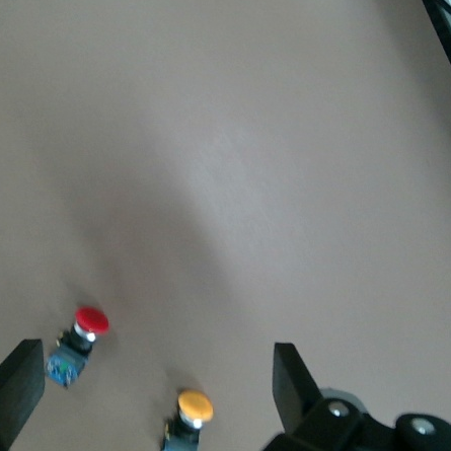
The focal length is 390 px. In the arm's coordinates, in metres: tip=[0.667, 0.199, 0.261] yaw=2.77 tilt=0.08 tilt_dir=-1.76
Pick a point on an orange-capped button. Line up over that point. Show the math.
Orange-capped button: pixel (188, 417)
Going straight down, the gripper lands at: (179, 255)
Gap right in the image: about 0.008 m
Gap up in the image: about -0.166 m
Image right, in the arm's axes = (cos(yaw), sin(yaw)) = (cos(2.77), sin(2.77)) = (-0.932, 0.363)
Image up, in the arm's axes = (-sin(yaw), cos(yaw)) = (-0.363, -0.932)
Move = gap right * image right + gap up * image up = 0.008 * (-0.932, 0.363) + (-0.166) * (-0.363, -0.932) = (0.053, 0.158) m
Goal = tip + move = (0.667, 0.199) + (0.053, 0.158) = (0.720, 0.357) m
Length of the move = sqrt(0.053^2 + 0.158^2) = 0.167 m
Lined up before the move (within 0.02 m)? 0.167 >= 0.02, so no
